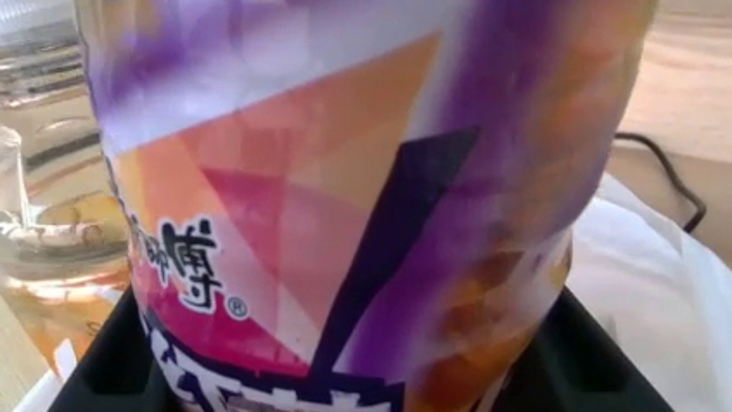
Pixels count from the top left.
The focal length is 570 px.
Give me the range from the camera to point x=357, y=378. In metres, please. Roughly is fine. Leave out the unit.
0.07
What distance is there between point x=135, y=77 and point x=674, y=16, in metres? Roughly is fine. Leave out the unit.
0.45
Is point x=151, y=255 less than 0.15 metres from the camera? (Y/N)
Y.
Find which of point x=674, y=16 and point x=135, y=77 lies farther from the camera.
point x=674, y=16
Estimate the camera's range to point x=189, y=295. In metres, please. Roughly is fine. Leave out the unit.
0.06
